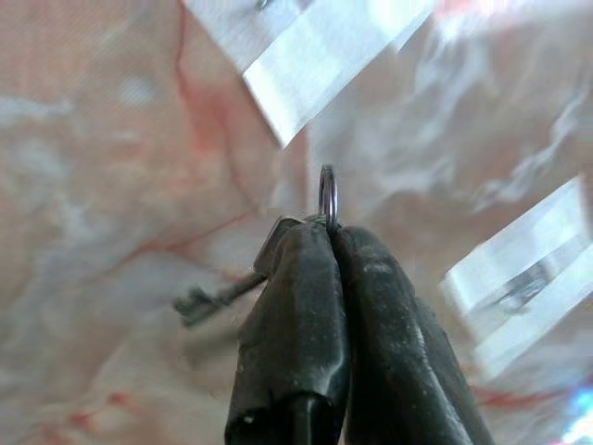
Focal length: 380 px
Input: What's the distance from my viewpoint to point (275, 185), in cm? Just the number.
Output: 17.5
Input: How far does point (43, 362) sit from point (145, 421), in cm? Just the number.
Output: 6.6
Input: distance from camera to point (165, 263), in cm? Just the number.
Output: 17.7
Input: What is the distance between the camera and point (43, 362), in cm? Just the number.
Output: 18.6
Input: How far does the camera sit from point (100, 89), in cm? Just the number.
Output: 14.4
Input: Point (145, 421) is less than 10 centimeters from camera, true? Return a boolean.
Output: false
